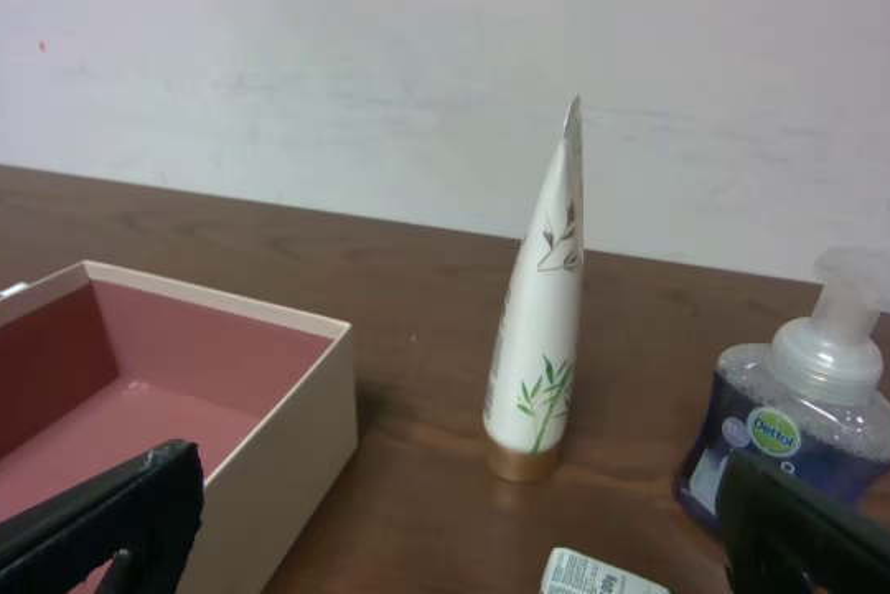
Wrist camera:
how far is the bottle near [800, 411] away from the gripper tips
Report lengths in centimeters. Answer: 20.9 cm
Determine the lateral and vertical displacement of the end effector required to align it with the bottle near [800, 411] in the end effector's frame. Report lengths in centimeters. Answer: 15.3 cm to the right, then 7.4 cm down
